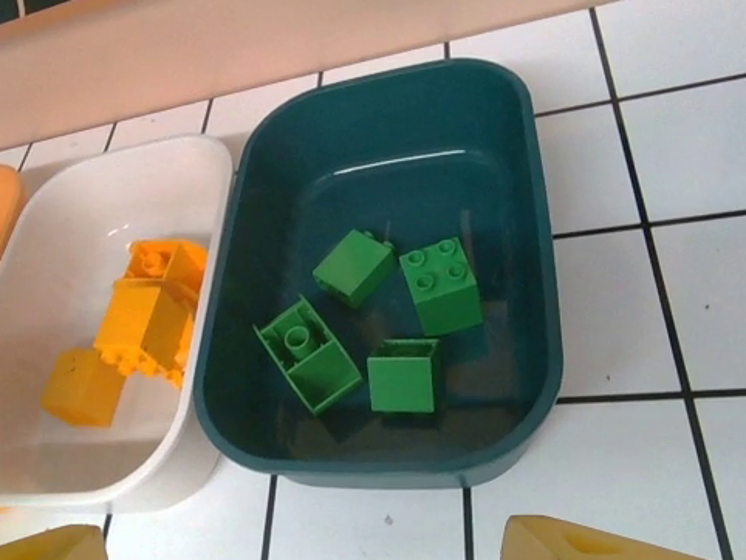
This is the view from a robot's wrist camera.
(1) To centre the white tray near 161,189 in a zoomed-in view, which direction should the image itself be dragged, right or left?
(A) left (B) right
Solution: (B)
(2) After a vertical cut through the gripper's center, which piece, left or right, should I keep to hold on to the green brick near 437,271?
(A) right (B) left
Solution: (A)
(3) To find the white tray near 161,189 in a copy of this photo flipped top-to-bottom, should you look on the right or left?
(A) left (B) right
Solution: (A)
